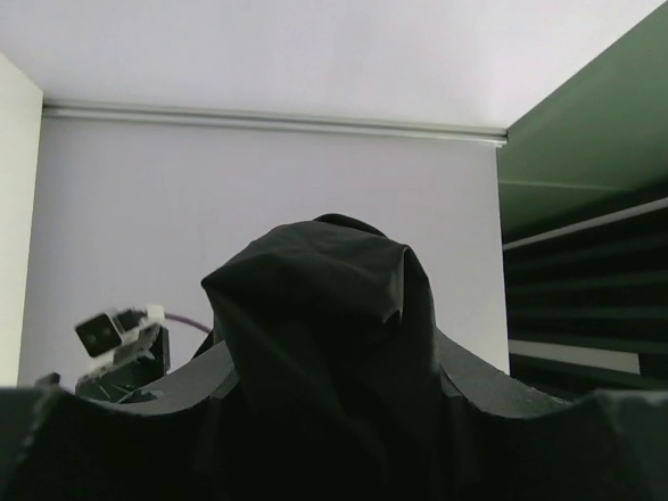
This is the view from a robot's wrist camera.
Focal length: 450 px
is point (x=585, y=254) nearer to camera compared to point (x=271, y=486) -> no
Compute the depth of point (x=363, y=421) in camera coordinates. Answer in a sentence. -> It's roughly 3.2 inches from the lens.
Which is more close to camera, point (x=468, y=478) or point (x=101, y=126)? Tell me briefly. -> Point (x=468, y=478), it seems.
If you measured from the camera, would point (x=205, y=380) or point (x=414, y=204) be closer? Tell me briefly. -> Looks like point (x=205, y=380).
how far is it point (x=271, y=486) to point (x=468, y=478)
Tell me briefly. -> Best guess: 1.5 inches.
